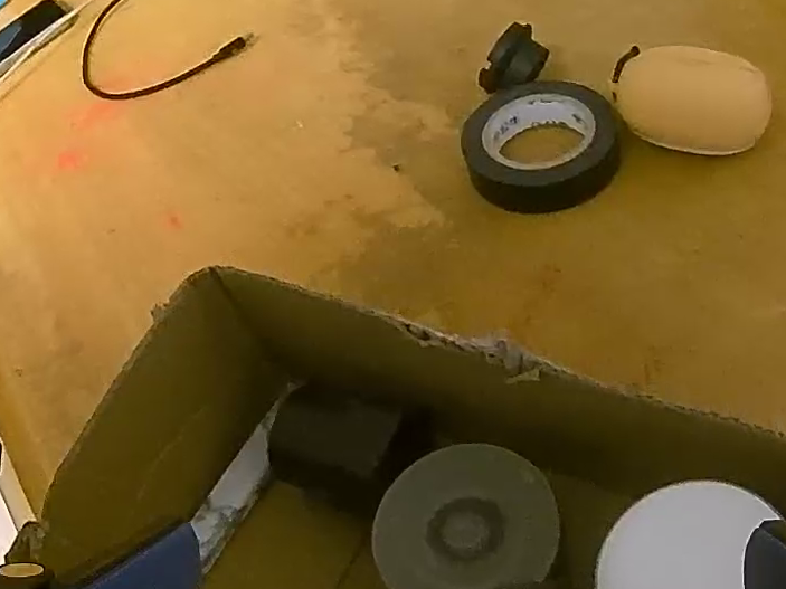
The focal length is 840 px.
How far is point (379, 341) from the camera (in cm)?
26.9
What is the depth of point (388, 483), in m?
0.268
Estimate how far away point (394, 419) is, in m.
0.269
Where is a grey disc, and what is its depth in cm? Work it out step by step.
Location: (471, 523)
Edge pixels: (372, 552), (552, 495)
Span in pixels = √((552 - 372)² + (552 - 495)²) = 189 px
Actual span ≈ 5.8 cm
Distance = focal length × actual span / span in pixels = 840 × 5.8 / 189 = 25.8 cm
